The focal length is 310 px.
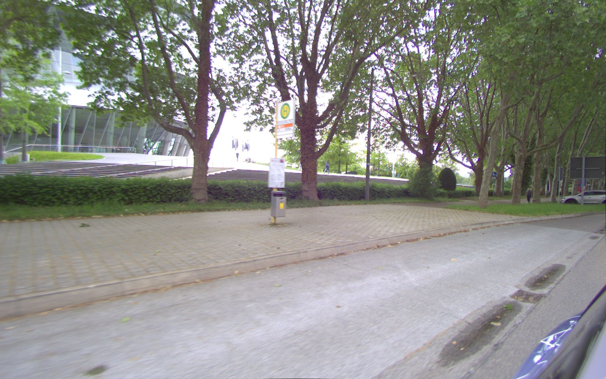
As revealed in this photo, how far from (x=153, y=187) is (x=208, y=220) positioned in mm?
5032

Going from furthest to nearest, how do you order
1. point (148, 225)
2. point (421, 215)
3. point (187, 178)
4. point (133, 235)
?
point (187, 178) → point (421, 215) → point (148, 225) → point (133, 235)

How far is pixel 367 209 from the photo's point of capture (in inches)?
570

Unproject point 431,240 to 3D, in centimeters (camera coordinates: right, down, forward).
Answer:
(355, 140, 839)

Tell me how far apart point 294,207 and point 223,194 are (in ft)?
11.5

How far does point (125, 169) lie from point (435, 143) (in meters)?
25.2

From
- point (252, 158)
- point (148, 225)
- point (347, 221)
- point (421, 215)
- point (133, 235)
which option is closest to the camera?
point (133, 235)

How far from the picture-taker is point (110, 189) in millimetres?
11921

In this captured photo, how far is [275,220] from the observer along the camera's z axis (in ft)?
30.1

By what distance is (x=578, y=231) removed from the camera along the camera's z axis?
10991mm

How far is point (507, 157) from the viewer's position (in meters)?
47.2

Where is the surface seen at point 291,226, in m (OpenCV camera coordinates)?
(-0.21, 1.09, 8.75)

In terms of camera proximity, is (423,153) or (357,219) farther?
(423,153)

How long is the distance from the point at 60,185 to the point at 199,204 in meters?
4.80

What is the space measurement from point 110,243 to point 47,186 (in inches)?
282

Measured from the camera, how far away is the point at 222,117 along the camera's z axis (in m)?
15.2

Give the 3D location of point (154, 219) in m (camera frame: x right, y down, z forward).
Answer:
(-4.42, 0.97, 9.56)

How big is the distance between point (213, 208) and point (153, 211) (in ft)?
7.62

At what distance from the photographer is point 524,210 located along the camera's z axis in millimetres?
15278

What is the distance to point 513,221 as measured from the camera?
13.1 metres

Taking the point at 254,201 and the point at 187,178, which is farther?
the point at 254,201

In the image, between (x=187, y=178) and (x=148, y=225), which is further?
(x=187, y=178)

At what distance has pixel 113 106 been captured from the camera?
18.0m
